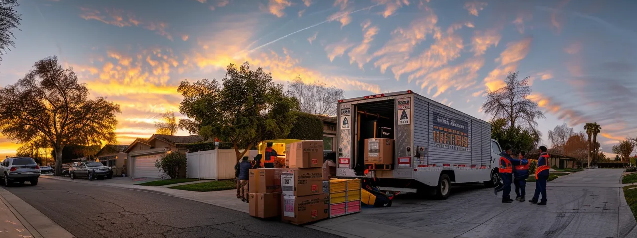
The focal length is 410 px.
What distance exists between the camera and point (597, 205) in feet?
34.9

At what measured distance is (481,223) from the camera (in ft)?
28.7

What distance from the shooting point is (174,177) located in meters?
27.0

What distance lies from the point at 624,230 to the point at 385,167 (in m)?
5.14

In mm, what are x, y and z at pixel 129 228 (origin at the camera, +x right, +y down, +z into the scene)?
(-3848, 2238, 8037)

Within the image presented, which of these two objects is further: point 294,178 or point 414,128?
point 414,128

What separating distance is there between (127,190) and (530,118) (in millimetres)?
35842

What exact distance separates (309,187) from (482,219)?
388 cm

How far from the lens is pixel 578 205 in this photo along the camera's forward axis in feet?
35.2

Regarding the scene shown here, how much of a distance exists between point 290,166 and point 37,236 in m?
5.17

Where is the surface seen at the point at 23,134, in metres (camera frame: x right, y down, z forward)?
(-31.82, 1.70, 41.97)

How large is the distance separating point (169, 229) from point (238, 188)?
5.81 m

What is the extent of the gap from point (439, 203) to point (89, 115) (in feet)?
145

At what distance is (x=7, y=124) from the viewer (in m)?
41.3

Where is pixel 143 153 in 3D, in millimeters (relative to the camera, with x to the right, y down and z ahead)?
(-14636, 2858, 33132)

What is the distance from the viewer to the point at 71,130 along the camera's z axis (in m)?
44.5

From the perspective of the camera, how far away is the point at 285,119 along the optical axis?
76.0 ft

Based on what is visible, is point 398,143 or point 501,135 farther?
point 501,135

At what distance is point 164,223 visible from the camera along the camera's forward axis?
858 centimetres

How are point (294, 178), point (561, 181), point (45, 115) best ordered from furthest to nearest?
1. point (45, 115)
2. point (561, 181)
3. point (294, 178)

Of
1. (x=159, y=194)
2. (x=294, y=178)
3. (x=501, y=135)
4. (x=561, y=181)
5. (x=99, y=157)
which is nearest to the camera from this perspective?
(x=294, y=178)

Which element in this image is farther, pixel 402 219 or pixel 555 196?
pixel 555 196

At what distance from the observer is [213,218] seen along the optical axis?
944 cm
